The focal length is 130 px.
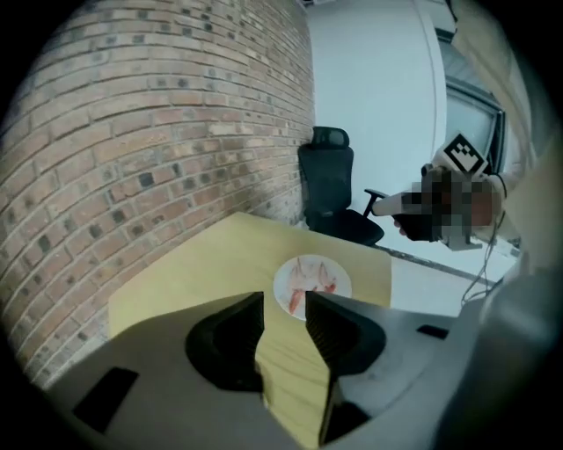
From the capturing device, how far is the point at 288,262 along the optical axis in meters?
0.302

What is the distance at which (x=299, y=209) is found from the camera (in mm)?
1199

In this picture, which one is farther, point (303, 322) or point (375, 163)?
point (375, 163)

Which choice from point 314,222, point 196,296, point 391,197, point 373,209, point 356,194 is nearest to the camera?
point 391,197

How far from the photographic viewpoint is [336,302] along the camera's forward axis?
70mm

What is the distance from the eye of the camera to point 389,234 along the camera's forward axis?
3.847ft

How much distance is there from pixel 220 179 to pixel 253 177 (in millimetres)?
194

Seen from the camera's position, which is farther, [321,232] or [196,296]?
[321,232]

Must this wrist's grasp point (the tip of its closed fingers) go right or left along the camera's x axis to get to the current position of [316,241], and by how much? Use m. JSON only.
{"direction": "right", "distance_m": 0.086}

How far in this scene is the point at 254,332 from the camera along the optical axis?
79 mm

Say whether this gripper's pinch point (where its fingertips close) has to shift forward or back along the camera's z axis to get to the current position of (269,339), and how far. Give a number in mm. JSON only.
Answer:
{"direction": "forward", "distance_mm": 64}

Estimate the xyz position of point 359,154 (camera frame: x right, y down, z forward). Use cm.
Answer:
(67.4, -63.9, 100.4)

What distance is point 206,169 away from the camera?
431mm

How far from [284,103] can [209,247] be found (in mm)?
914

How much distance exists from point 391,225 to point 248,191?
1.367m

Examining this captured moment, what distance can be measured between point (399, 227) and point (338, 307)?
209 millimetres

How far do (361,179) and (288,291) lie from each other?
1249 mm

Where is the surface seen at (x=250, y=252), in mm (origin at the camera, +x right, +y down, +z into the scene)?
(-93, 75, 357)

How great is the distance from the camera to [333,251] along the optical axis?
1.094 feet

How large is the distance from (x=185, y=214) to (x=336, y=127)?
1321 millimetres

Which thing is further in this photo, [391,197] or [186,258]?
[186,258]

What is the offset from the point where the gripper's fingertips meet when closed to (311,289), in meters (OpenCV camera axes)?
(0.048, 0.074, 0.135)

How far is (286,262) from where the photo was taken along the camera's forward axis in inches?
12.52

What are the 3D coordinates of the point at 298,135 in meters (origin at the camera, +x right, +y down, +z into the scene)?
(0.112, -0.681, 0.885)

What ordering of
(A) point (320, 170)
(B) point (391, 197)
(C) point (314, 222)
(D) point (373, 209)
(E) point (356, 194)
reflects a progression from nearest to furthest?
(B) point (391, 197) < (D) point (373, 209) < (C) point (314, 222) < (A) point (320, 170) < (E) point (356, 194)

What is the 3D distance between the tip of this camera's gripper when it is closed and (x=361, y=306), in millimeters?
61

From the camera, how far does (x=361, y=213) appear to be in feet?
4.077
